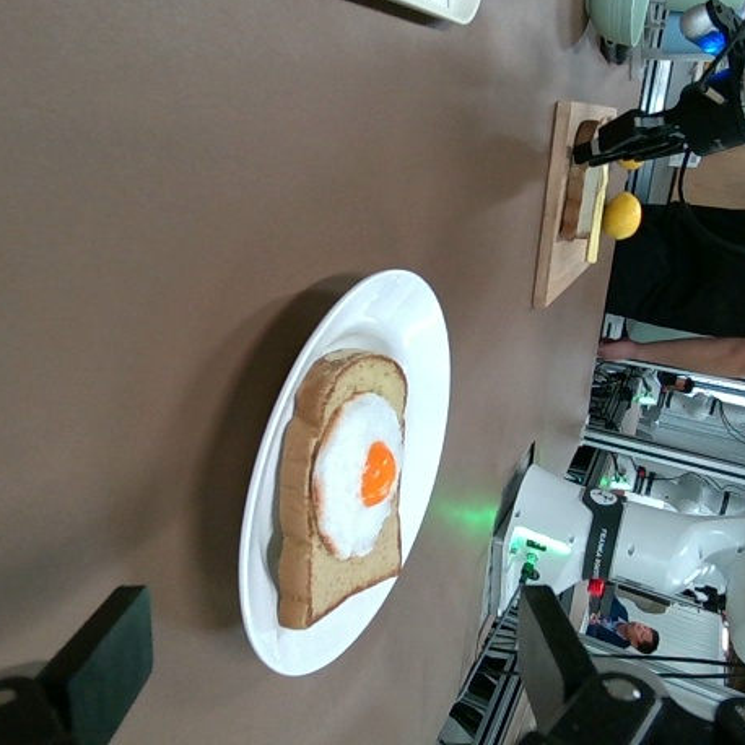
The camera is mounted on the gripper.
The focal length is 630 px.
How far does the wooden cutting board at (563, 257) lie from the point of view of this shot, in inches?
roughly 32.4in
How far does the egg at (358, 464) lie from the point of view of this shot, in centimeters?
roughly 32.6cm
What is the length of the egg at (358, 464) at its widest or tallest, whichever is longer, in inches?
roughly 3.4in
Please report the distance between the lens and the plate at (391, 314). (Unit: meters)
roughly 0.358m
